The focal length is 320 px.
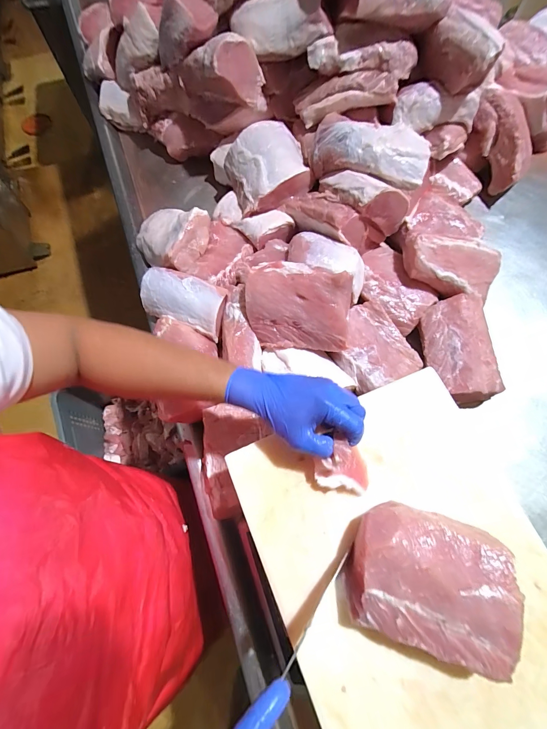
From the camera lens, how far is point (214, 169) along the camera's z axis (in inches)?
26.09

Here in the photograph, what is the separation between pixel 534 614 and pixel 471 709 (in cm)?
11.3

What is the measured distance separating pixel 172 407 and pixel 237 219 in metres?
0.368

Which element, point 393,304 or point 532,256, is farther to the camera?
point 532,256

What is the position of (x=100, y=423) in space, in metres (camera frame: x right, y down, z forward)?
(-0.576, 0.196, 1.049)

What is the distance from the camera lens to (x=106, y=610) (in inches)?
9.80

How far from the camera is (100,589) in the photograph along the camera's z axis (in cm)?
24.7

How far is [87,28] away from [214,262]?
841 mm

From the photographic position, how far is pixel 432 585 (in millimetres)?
300

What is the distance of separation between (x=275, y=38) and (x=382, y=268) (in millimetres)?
444

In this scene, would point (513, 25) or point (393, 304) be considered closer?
point (393, 304)

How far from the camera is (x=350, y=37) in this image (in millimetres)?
554

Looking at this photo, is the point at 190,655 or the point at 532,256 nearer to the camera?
the point at 190,655

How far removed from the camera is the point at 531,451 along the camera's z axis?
51.9 centimetres

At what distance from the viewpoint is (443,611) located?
296 millimetres

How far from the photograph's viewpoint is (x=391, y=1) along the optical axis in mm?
500

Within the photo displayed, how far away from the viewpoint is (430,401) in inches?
16.77

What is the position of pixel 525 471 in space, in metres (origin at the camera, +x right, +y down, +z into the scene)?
(0.409, 0.173, 0.511)

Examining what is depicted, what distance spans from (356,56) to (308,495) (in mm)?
718

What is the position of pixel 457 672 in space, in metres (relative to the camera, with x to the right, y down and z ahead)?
(0.188, 0.315, 0.323)

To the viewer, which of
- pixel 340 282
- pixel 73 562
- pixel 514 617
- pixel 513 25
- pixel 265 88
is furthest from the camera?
pixel 513 25

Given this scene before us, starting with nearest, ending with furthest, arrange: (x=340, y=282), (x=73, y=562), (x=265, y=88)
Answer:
1. (x=73, y=562)
2. (x=340, y=282)
3. (x=265, y=88)

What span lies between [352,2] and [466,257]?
0.460m
